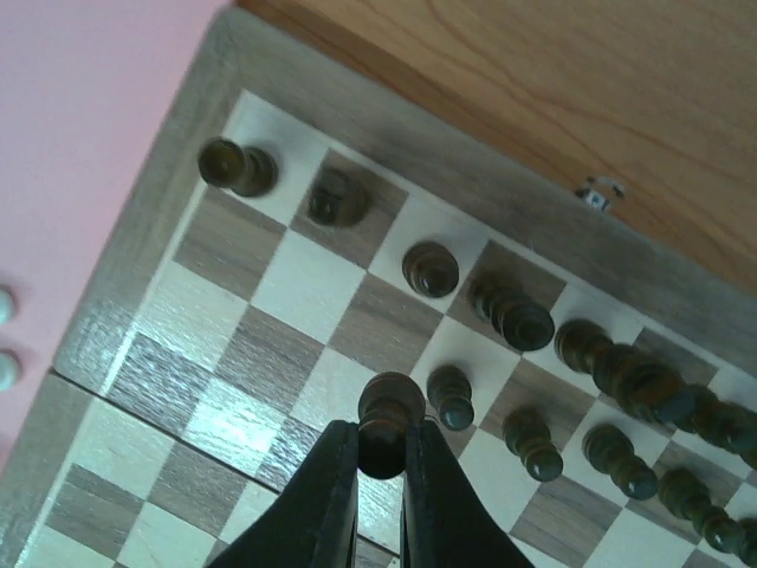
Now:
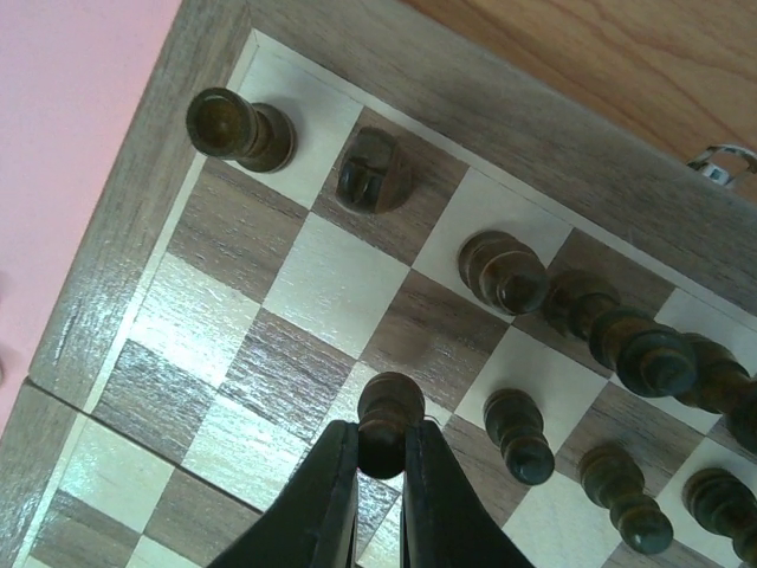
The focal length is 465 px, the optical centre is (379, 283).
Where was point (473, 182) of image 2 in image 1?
[412, 205]
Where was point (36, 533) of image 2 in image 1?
[52, 504]
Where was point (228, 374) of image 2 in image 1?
[222, 360]
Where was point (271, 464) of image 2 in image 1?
[256, 435]
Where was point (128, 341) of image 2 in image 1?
[138, 335]
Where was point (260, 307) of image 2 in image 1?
[248, 304]
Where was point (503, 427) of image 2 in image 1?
[438, 392]
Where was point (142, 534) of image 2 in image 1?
[146, 500]
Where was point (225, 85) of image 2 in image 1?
[222, 132]
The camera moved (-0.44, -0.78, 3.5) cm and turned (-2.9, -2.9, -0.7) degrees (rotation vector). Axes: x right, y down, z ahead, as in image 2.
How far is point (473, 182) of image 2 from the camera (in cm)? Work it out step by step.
Match in image 1: (412, 205)
Lens distortion: small
Without the rotation = (412, 205) rotated by (2.9, 2.9, 0.7) degrees = (437, 181)
Shift in x = 437 - 473 = -36 px
Pixels from centre = 437 - 379 = 58 px
Depth = (focal length * move right - pixels from centre * move ahead) / shift = (465 * (-0.44) - 58 * 3.5) / (-36) = (-204.6 - 203) / (-36) = -407.6 / (-36) = 11.3 cm
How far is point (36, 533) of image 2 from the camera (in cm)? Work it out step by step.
Match in image 1: (52, 504)
Lens distortion: small
Without the rotation = (52, 504) rotated by (2.9, 2.9, 0.7) degrees = (90, 466)
Shift in y = 466 - 533 = -67 px
Pixels from centre = 466 - 283 = 183 px
Depth = (focal length * move down - pixels from centre * move ahead) / shift = (465 * (-0.78) - 183 * 3.5) / (-67) = (-362.7 - 640.5) / (-67) = -1003.2 / (-67) = 15.0 cm
